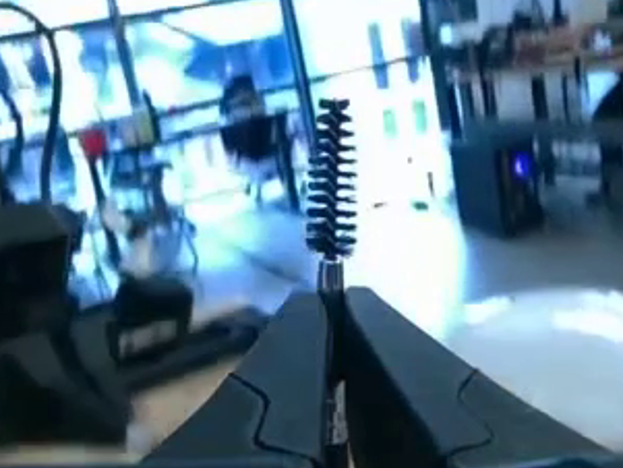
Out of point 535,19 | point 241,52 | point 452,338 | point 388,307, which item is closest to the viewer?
point 388,307

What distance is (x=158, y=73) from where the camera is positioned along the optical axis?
454.7 cm

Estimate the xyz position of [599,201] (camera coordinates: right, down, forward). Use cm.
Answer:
(142.9, -16.3, 341.4)

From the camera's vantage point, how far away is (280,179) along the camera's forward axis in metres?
4.80

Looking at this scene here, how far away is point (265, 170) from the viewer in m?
4.76

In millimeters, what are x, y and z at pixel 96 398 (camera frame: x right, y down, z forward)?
(-104, 79, 321)

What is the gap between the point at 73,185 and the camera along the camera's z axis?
149.83 inches

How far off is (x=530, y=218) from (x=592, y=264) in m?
0.54

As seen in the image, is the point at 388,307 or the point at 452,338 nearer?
the point at 388,307

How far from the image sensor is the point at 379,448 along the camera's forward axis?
81 millimetres

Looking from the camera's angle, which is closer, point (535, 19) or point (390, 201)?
point (535, 19)

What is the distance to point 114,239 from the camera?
12.142 ft

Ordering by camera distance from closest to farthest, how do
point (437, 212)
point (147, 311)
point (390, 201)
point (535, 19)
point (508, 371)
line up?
point (508, 371) < point (147, 311) < point (535, 19) < point (437, 212) < point (390, 201)

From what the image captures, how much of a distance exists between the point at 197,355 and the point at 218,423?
24.70 inches

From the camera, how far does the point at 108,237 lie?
3712mm

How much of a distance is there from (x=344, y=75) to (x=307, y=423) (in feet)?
17.05

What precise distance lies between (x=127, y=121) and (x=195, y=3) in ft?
4.04

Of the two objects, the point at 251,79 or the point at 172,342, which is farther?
the point at 251,79

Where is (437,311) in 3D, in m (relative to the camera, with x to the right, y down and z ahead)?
(0.489, 0.302, 2.680)

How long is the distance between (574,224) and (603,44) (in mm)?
863

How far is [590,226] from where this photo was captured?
10.786 ft

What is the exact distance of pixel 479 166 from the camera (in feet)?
11.02

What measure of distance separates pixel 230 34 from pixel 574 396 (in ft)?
15.72
